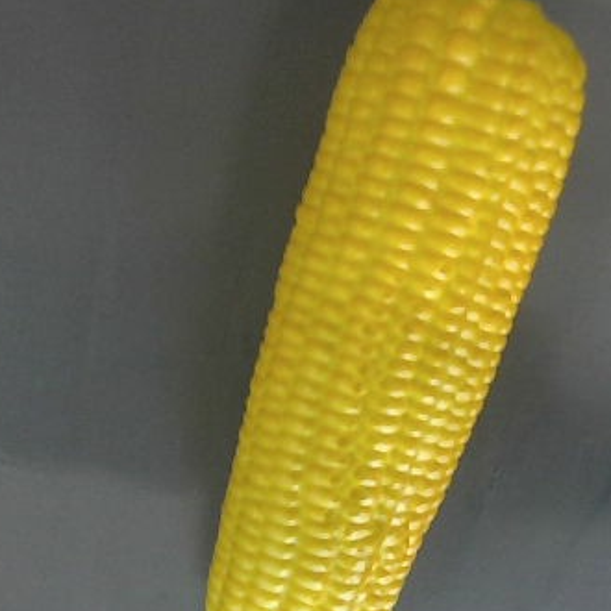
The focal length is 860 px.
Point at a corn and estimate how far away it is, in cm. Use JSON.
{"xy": [426, 208], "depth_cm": 16.2}
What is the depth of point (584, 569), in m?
0.222
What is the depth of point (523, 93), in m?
0.161
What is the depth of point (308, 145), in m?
0.201
